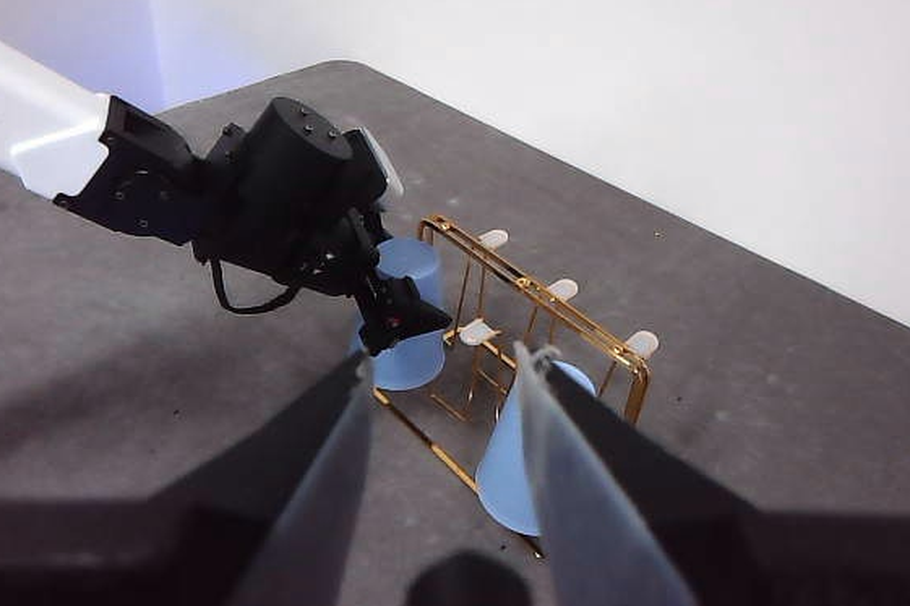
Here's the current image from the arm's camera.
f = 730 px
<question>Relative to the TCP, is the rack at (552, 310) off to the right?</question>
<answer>yes</answer>
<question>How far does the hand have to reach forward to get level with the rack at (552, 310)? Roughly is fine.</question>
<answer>14 in</answer>
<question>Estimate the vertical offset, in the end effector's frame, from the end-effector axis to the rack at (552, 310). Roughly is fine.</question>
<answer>down by 7 in</answer>
